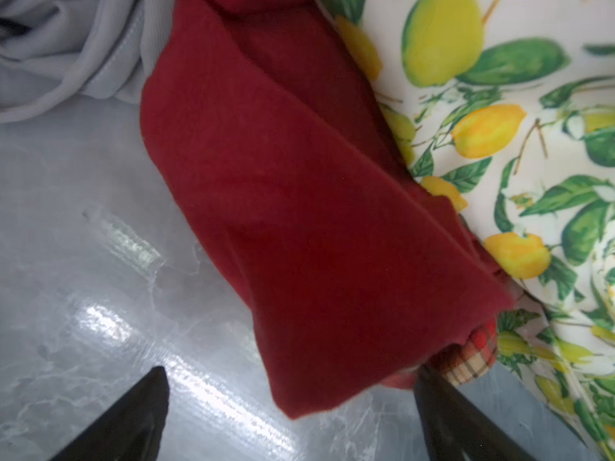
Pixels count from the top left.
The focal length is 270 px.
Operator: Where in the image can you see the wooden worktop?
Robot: can't see any wooden worktop
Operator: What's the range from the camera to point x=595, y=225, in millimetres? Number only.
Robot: 106
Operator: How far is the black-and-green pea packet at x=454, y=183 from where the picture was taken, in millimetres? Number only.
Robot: no black-and-green pea packet visible
